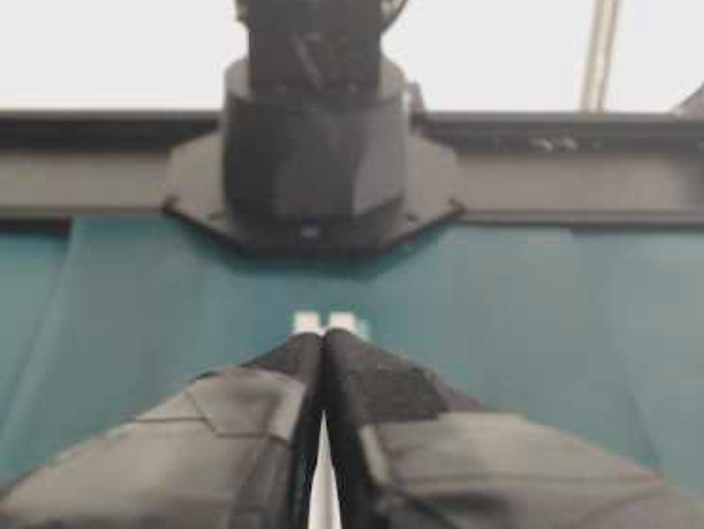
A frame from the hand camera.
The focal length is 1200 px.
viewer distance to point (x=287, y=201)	70.9 cm.
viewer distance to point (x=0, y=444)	53.5 cm.
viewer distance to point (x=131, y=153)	84.7 cm.
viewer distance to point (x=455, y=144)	87.6 cm.
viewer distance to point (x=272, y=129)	68.6 cm.
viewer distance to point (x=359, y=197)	71.6 cm.
